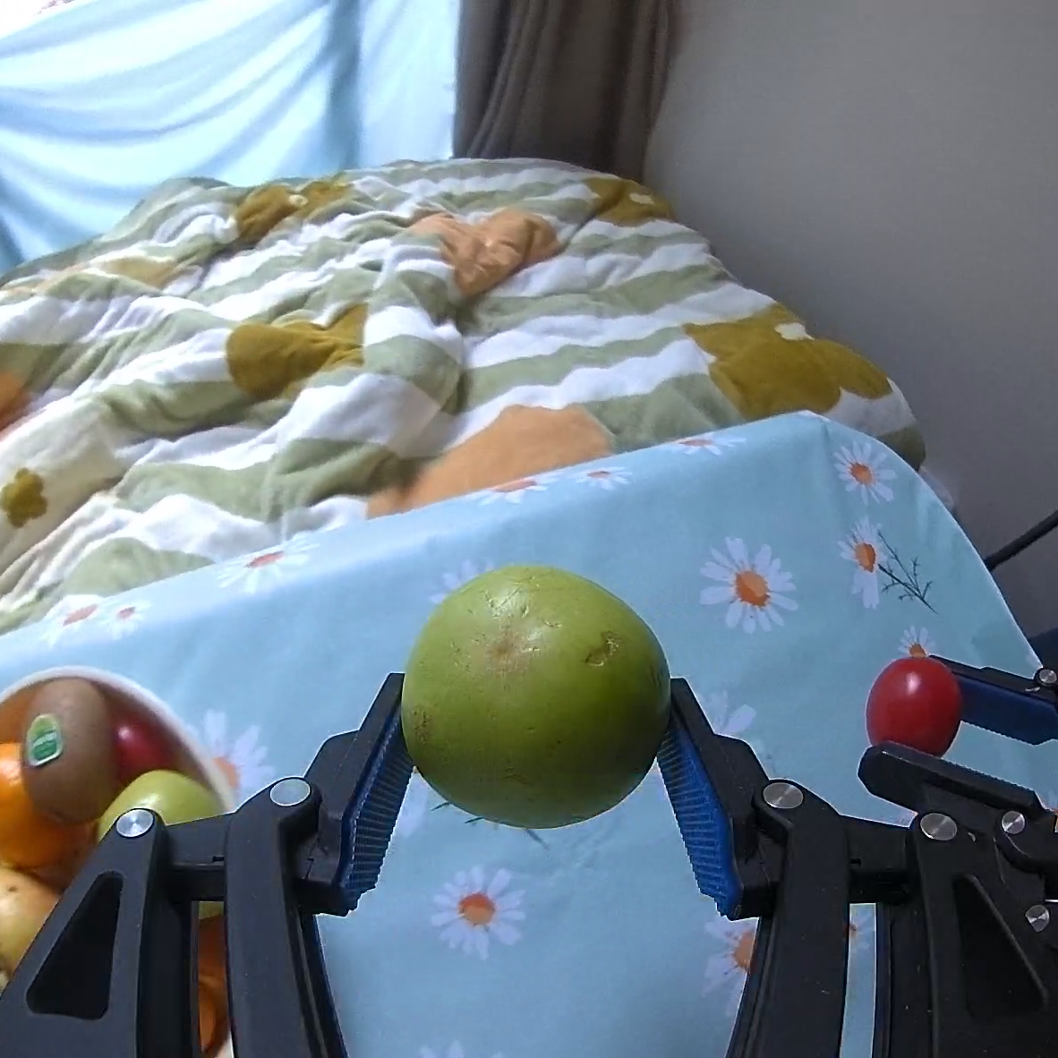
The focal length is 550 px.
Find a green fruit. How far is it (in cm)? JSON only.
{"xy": [534, 680], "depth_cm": 8.6}
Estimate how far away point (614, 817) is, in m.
0.220
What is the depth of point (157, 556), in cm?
40.1
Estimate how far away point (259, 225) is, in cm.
73.4
